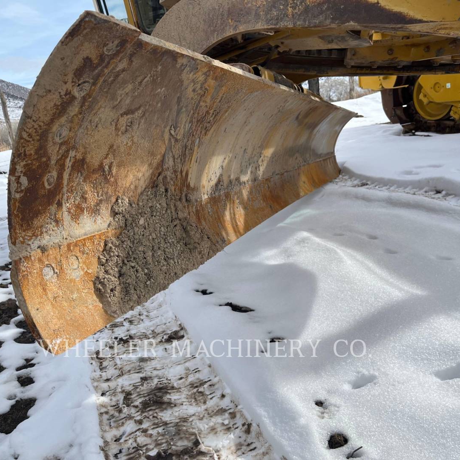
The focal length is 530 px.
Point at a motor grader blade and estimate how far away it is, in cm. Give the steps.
Pixel: (145, 171)
Edge pixels: (13, 259), (280, 85)
Apparent size = √((280 - 13)² + (259 - 85)²) = 319 px
True size ≈ 150.0 cm
Depth = focal length · true size / apparent size = 530 · 150.0 / 319 = 249.2 cm
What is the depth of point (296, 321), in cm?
269.0
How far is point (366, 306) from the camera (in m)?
2.654
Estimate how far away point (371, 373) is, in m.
2.353
